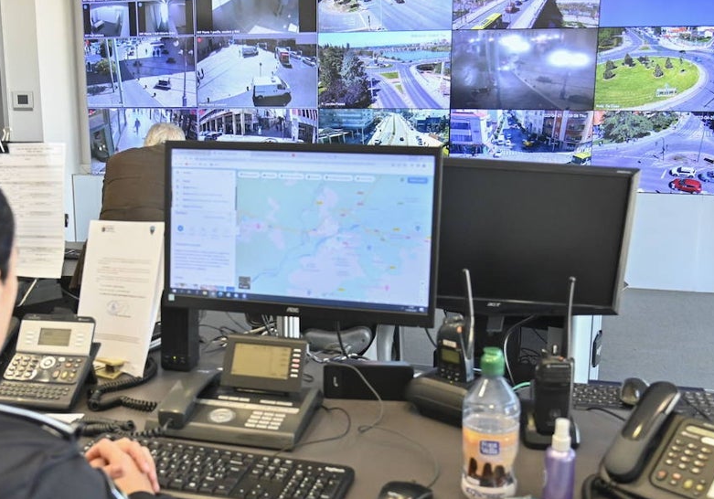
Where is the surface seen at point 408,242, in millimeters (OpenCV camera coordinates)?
(92, -13, 1418)

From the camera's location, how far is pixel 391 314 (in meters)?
1.44

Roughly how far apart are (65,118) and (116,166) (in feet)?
10.8

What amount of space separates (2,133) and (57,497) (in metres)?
1.63

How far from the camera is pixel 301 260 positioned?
147 centimetres

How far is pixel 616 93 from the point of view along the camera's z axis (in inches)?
210

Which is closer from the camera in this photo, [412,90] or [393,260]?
[393,260]

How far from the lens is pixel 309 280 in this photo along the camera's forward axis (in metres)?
1.47

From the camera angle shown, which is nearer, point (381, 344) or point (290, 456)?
point (290, 456)

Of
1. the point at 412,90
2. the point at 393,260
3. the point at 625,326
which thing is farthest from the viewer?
the point at 412,90

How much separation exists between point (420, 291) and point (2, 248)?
790mm

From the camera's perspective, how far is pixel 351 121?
5797 millimetres

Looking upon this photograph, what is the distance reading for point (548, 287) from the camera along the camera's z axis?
1628mm

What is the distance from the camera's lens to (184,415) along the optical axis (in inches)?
53.2

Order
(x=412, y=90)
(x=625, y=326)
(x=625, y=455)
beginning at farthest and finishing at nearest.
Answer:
(x=412, y=90) → (x=625, y=326) → (x=625, y=455)

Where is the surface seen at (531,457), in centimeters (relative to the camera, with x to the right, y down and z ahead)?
(29, 34, 131)

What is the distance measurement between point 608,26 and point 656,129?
29.9 inches

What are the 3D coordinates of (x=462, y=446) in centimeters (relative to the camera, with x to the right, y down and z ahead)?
(18, 33, 134)

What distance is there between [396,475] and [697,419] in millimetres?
481

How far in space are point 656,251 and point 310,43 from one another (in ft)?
9.40

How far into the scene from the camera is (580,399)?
5.20ft

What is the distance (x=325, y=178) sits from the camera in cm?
143

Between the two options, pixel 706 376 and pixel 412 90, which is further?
pixel 412 90
